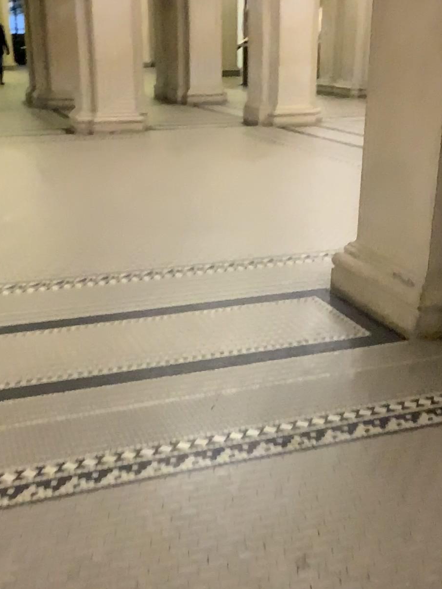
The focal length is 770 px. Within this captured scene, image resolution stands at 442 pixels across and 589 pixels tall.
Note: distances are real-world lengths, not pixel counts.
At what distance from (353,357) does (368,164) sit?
99cm

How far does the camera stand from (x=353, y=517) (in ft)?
7.01

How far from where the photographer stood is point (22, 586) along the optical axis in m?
1.85

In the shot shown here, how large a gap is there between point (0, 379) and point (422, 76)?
2147 mm

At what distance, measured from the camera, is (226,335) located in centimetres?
350

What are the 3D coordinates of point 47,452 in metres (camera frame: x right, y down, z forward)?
(-0.56, 0.51, 2.50)

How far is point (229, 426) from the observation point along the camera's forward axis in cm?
266

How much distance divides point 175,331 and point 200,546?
5.32 ft

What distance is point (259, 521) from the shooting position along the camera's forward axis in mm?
2119

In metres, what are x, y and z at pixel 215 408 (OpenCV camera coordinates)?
(-0.02, 0.41, 2.80)

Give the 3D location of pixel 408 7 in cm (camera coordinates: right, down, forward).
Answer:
(79, -121, 333)

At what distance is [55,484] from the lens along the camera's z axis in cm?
231

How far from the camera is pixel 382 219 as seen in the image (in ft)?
12.2

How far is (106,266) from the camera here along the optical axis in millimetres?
4524

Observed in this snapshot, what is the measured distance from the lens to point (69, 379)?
3.03 m
